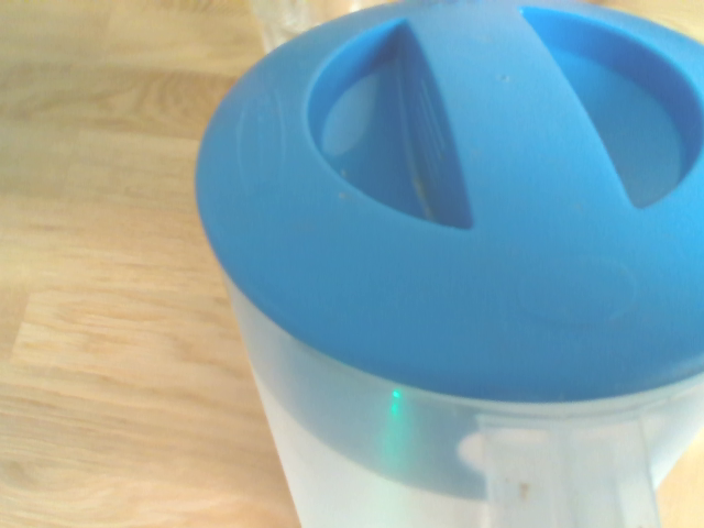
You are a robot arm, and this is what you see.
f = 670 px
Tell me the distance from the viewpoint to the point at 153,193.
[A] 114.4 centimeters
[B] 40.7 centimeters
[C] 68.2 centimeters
[B] 40.7 centimeters
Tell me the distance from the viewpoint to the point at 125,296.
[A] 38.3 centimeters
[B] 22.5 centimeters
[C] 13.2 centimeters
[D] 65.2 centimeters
[A] 38.3 centimeters
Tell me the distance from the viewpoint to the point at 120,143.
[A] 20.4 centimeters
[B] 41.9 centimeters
[B] 41.9 centimeters
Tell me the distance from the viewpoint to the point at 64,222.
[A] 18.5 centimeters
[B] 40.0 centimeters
[B] 40.0 centimeters
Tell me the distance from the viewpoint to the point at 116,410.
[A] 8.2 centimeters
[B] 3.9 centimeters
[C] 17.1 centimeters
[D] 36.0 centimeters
[D] 36.0 centimeters
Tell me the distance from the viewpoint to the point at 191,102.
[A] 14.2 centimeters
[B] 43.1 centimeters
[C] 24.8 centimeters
[B] 43.1 centimeters
